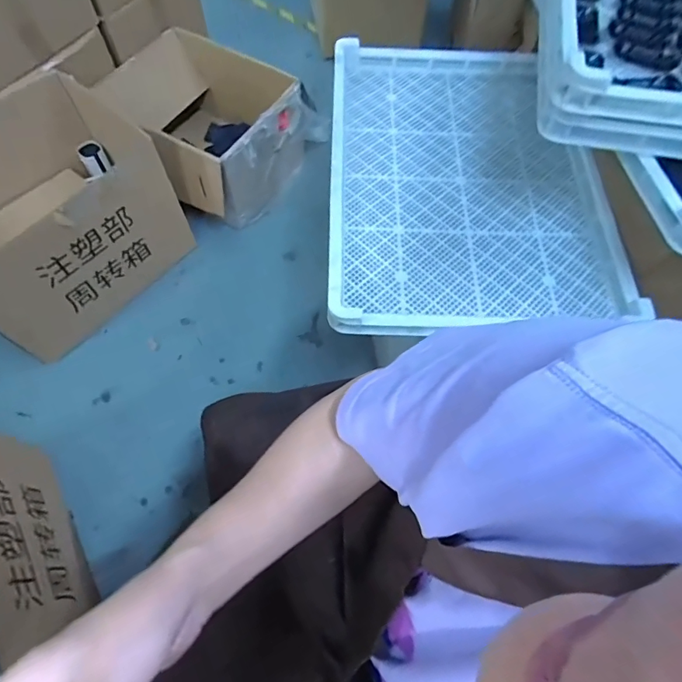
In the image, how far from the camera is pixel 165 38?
1326 mm

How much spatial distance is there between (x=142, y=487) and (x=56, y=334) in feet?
1.46

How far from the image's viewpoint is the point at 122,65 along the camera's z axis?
4.305ft

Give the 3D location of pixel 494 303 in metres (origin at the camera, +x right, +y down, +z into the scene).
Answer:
(0.297, -0.072, 0.871)

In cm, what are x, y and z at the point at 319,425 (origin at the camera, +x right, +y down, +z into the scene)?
(-1.7, 6.8, 35.9)

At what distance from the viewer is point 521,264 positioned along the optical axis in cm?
91.0

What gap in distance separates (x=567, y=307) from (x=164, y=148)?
3.484 feet

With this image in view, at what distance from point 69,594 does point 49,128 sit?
1142mm

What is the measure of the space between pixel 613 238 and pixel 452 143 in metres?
0.40

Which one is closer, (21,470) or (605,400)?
(605,400)

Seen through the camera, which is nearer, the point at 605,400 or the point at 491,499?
the point at 605,400

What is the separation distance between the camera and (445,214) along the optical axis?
958mm

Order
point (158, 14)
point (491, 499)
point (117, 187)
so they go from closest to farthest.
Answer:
point (491, 499), point (117, 187), point (158, 14)

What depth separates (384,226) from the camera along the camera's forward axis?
941mm

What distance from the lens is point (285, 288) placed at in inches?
51.60

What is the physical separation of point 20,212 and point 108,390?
0.56 metres

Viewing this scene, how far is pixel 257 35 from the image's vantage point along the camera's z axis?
1.87 metres

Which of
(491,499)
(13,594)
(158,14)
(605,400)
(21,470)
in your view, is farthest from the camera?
(158,14)

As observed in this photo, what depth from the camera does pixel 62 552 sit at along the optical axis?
95.0 centimetres

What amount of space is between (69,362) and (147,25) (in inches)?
39.53

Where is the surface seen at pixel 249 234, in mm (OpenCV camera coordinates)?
(-283, -331, 1395)

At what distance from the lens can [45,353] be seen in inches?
44.86

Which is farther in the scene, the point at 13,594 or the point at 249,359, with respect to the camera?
the point at 249,359
